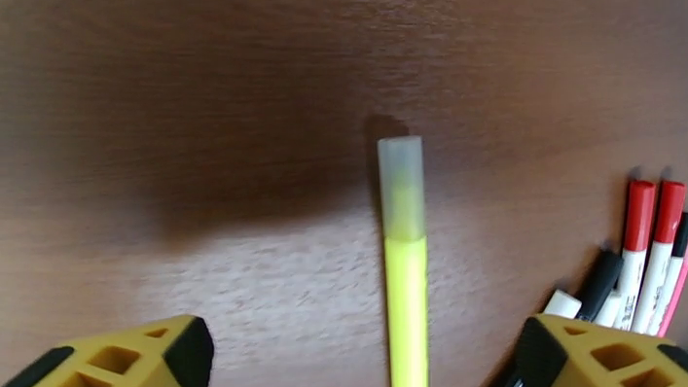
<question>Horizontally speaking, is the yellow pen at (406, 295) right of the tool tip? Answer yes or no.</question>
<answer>Yes.</answer>
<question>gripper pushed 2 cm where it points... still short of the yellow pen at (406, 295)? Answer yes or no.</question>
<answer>Yes.</answer>
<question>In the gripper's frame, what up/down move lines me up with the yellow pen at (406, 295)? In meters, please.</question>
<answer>Down 0.035 m.</answer>
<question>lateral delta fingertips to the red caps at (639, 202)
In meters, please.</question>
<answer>Right 0.142 m.</answer>
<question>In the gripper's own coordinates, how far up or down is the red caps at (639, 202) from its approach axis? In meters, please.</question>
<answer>Down 0.030 m.</answer>
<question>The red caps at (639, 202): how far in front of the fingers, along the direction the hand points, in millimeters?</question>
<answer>85 mm.</answer>
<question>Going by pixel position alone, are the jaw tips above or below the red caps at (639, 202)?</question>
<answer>Below.</answer>
